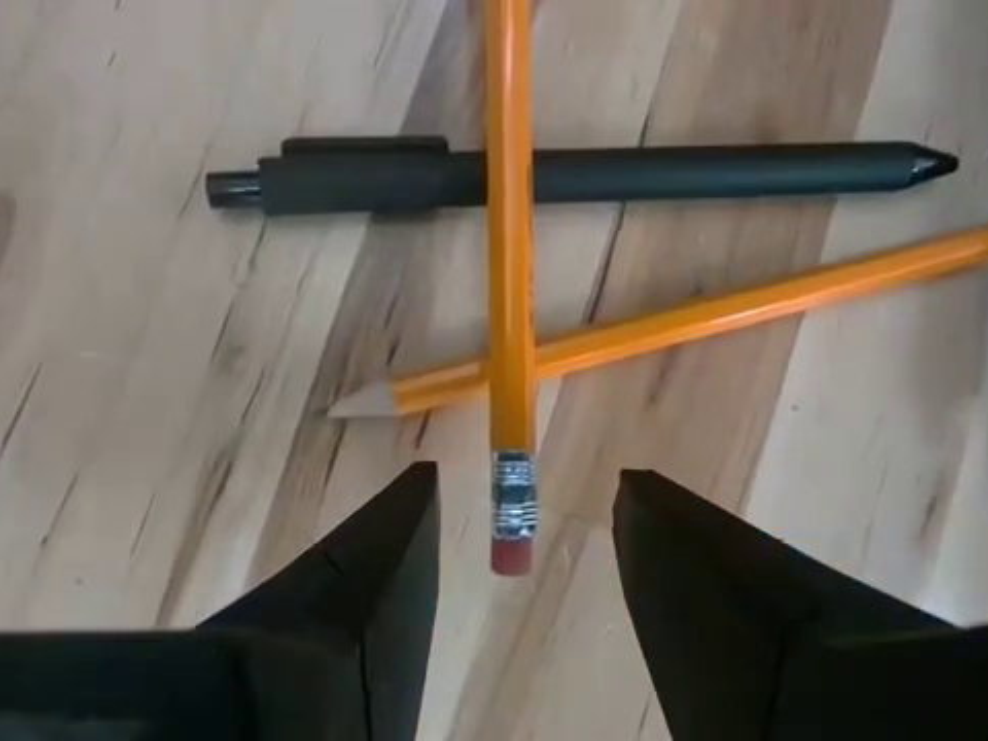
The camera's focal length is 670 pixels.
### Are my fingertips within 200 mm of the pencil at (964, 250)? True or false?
True

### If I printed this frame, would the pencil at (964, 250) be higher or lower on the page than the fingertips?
Higher

